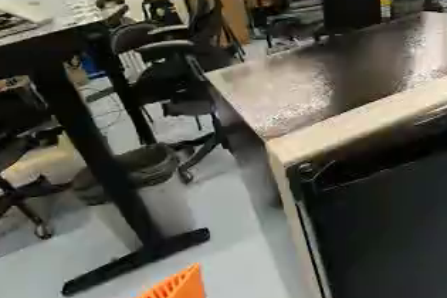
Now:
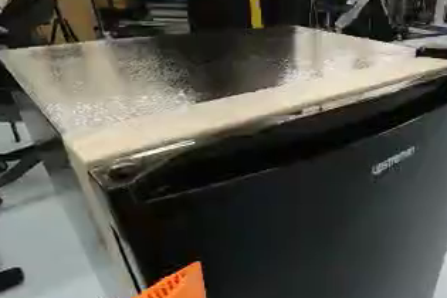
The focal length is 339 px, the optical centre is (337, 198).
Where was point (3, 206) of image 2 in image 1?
[194, 180]
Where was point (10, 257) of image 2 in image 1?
[201, 219]
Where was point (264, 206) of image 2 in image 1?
[403, 192]
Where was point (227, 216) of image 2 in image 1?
[375, 200]
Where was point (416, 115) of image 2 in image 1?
out of view
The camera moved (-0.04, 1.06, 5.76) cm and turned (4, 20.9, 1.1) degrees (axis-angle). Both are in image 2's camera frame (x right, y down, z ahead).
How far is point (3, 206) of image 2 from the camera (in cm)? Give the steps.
In image 1: (194, 180)
Lens distortion: too large to triangulate
Depth ≈ 137.3 cm
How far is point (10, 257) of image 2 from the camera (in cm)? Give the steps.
In image 1: (201, 219)
Lens distortion: too large to triangulate
Depth ≈ 113.3 cm
